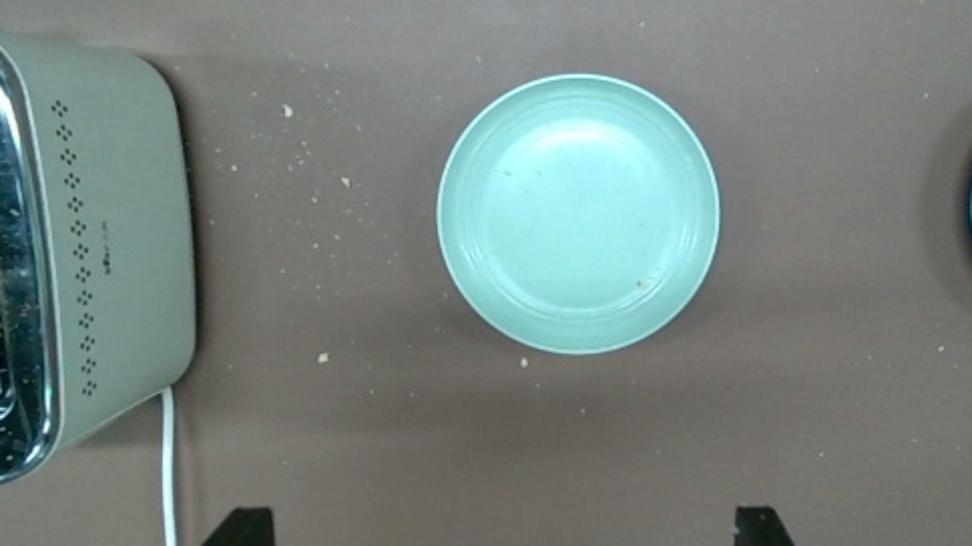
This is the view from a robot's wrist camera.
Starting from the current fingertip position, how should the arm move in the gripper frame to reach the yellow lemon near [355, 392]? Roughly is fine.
I can't find the yellow lemon in this picture.
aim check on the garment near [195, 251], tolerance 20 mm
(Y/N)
I can't find the garment in this picture.
Report the distance the green plate lies ahead of the fingertips along the gripper's heading. Roughly is fine.
406 mm
